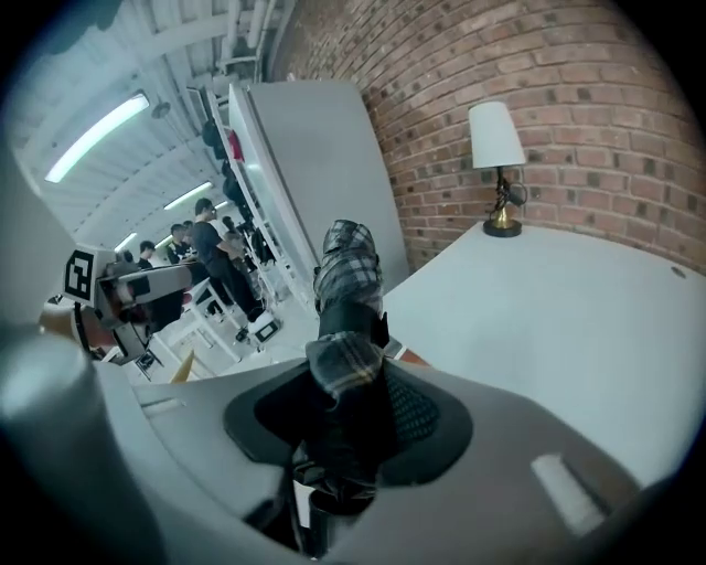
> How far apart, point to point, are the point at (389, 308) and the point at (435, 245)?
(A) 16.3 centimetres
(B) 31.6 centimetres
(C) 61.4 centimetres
C
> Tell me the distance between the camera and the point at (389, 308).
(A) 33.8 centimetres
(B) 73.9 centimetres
A
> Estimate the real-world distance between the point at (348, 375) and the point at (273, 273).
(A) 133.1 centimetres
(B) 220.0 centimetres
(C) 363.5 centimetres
B
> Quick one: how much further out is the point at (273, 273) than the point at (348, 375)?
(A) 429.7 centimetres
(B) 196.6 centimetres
B
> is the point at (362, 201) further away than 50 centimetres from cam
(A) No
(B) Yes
B
